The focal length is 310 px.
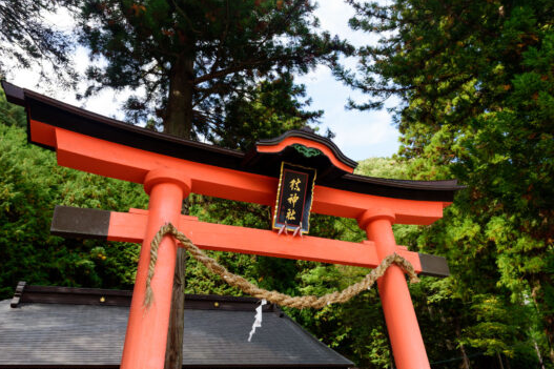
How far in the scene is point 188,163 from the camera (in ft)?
11.5

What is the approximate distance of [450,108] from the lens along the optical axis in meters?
9.76

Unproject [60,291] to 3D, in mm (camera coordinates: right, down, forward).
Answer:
(-6260, 3107, 9062)

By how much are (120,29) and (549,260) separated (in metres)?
7.27

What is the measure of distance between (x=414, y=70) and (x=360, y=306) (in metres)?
10.4

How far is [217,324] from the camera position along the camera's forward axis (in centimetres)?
941

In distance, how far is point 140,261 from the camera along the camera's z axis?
9.45ft

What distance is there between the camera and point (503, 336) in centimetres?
1053

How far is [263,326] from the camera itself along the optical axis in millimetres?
9852

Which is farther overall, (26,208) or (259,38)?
(26,208)

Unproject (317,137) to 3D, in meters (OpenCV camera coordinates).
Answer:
(0.47, -0.54, 3.62)

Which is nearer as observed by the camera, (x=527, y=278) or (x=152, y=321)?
(x=152, y=321)

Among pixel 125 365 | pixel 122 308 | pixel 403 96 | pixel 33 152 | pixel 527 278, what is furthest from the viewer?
pixel 33 152

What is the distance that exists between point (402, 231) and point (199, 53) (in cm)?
846

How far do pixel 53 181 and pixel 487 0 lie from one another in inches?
648

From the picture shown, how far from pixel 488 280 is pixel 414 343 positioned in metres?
7.35

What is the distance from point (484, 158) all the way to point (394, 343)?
2924 millimetres

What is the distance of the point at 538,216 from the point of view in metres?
4.22

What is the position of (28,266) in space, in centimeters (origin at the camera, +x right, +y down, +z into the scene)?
(-953, 316, 1208)

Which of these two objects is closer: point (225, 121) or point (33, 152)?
point (225, 121)

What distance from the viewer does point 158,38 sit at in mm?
5342

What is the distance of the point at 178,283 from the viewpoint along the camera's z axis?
4.19 m

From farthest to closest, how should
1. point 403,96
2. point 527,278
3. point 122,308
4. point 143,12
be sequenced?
point 122,308
point 527,278
point 403,96
point 143,12
